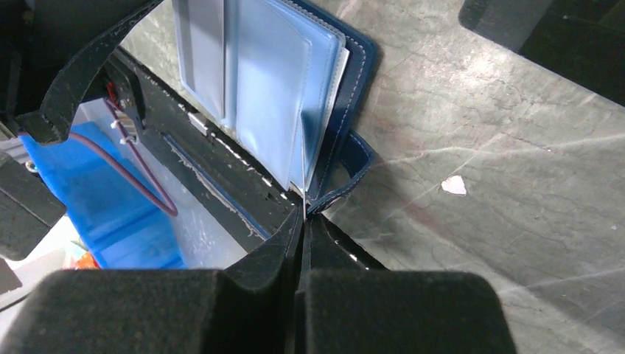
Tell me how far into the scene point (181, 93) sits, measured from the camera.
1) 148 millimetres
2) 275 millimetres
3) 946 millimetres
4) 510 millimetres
2)
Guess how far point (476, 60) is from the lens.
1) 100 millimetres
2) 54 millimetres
1)
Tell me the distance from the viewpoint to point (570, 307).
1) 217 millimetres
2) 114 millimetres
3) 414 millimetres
2)
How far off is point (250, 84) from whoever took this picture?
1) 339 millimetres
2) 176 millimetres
2)
